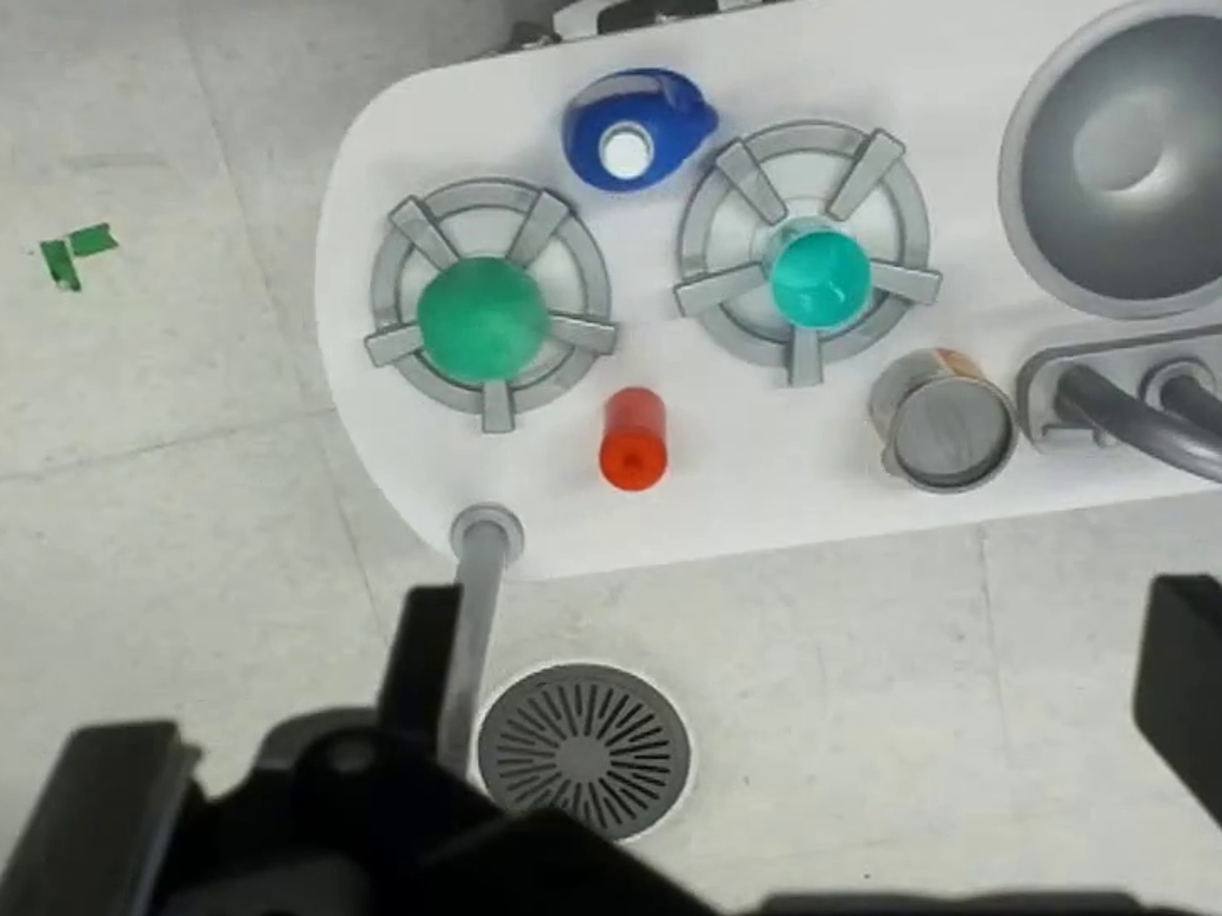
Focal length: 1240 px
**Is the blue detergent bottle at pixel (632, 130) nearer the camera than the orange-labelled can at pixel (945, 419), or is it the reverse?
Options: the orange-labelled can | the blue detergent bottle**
the blue detergent bottle

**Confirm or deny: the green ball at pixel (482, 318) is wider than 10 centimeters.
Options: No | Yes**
No

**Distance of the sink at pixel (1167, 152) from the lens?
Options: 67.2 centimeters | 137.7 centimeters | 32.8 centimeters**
67.2 centimeters

